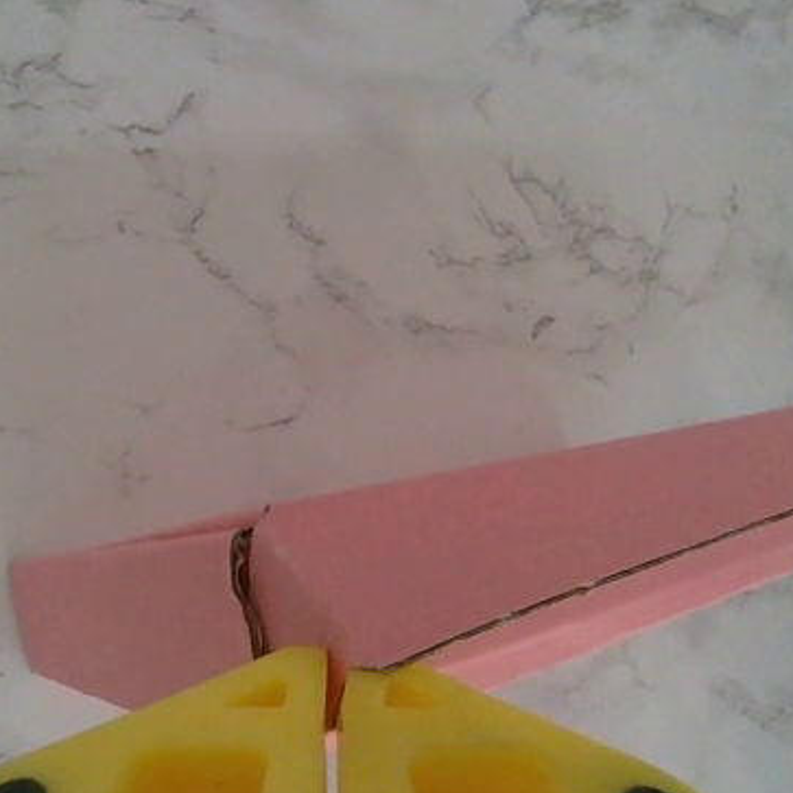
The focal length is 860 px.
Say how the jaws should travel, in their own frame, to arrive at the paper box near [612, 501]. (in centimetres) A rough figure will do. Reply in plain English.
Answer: Head 4 cm right, 0 cm up and 4 cm forward.
